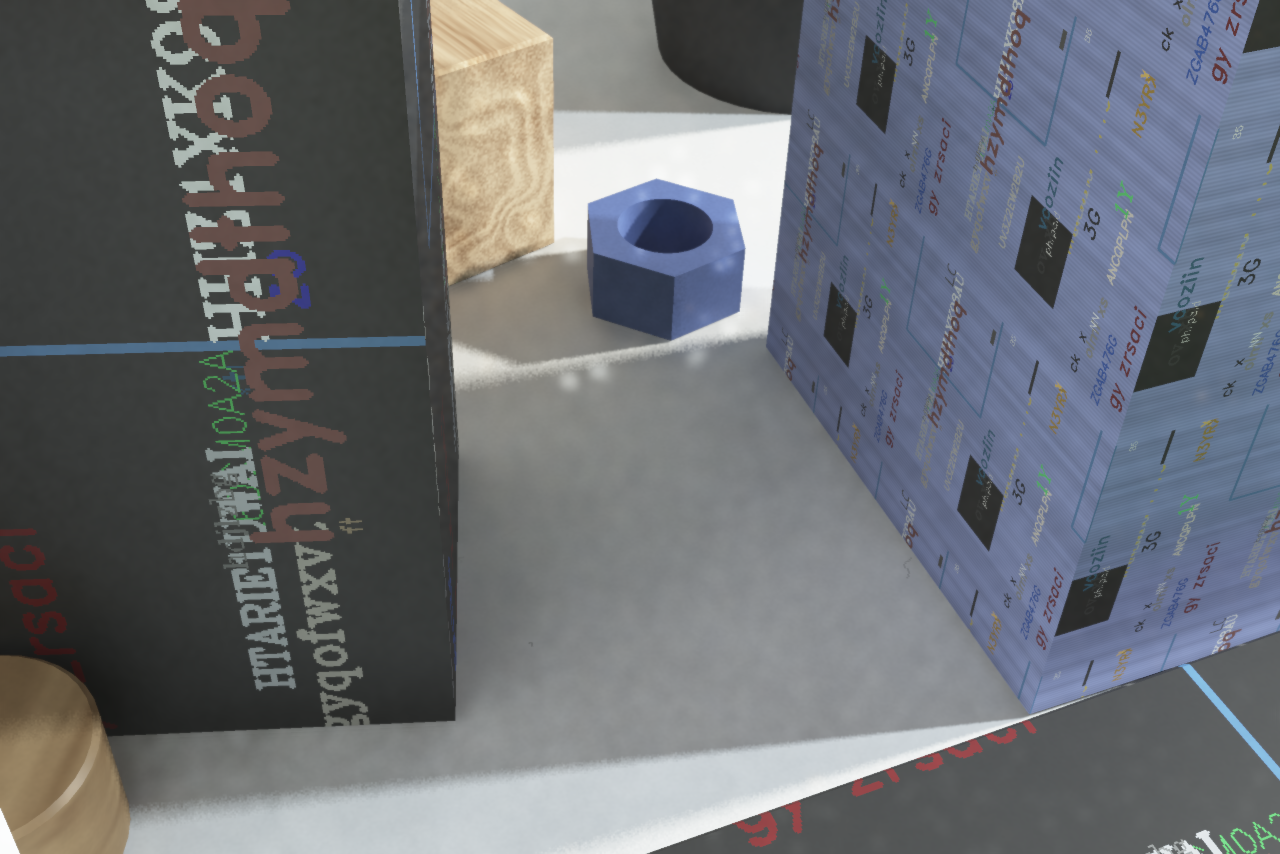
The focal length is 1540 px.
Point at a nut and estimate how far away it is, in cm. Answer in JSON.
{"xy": [664, 280], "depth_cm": 31.6}
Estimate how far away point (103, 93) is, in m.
0.170
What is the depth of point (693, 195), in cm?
33.7
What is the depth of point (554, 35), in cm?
42.5
